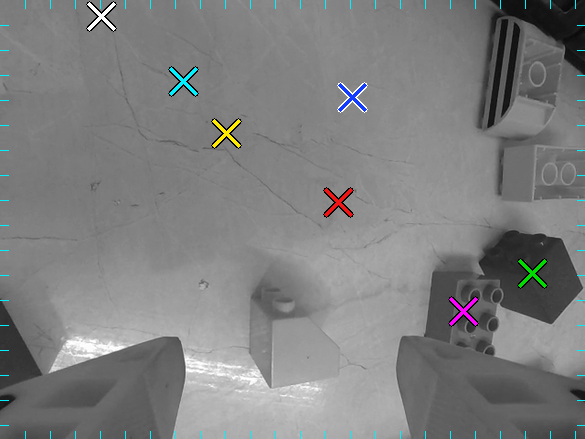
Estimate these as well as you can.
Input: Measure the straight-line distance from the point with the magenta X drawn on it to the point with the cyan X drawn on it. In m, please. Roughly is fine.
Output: 0.18 m
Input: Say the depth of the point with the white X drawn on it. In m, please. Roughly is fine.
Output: 0.14 m
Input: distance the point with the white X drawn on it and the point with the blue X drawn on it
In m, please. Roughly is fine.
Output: 0.11 m
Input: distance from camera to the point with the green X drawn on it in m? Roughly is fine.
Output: 0.19 m
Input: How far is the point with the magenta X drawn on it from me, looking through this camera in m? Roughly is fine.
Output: 0.19 m
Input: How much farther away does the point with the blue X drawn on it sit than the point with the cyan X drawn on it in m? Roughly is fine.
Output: 0.03 m
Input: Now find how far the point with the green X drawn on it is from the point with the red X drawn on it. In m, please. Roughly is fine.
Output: 0.11 m
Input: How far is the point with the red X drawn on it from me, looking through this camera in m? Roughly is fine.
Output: 0.18 m
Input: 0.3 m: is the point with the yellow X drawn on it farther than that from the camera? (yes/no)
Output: no
